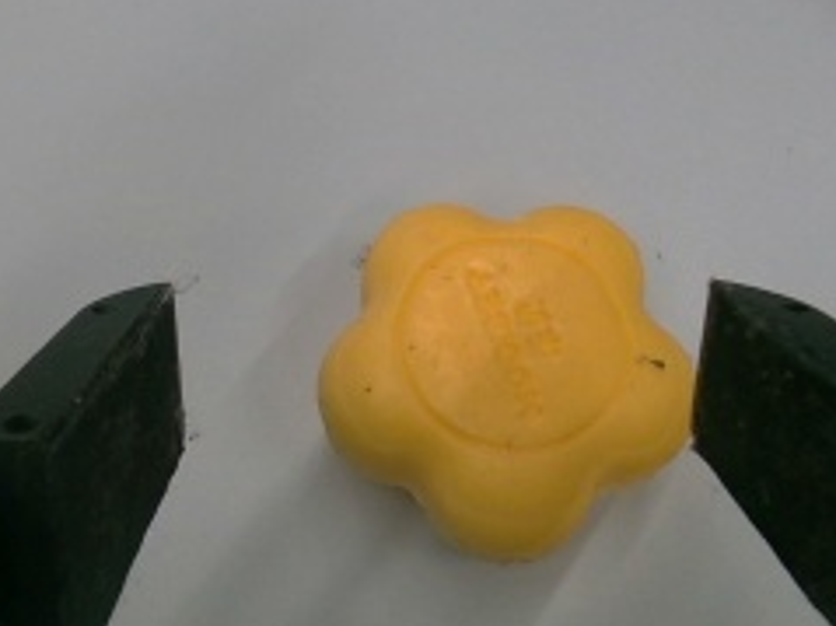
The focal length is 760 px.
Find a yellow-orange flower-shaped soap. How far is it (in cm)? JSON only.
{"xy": [505, 375], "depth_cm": 12.4}
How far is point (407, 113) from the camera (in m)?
0.189
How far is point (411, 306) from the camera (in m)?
0.129
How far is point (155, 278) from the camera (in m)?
0.172
